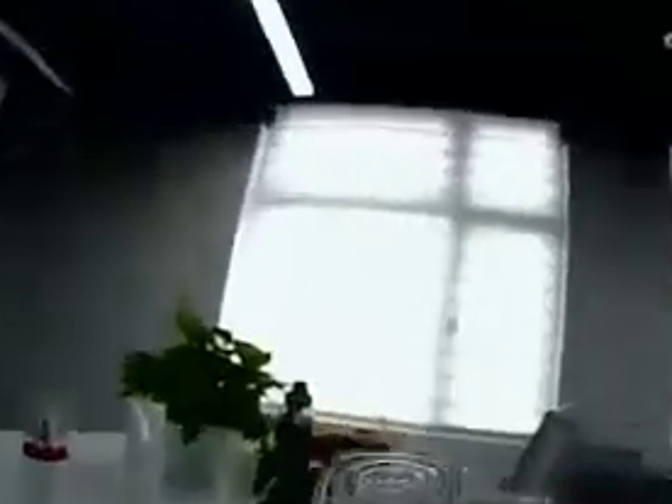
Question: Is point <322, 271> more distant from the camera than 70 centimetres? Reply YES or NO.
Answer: YES

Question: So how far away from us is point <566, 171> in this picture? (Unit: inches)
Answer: roughly 45.3 inches

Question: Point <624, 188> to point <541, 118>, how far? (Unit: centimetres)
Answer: roughly 27.0 centimetres

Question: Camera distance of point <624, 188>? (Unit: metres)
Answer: roughly 1.099 metres

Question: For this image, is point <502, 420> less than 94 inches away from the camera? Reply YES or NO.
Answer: YES

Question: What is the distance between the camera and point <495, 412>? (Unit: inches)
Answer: roughly 41.8 inches

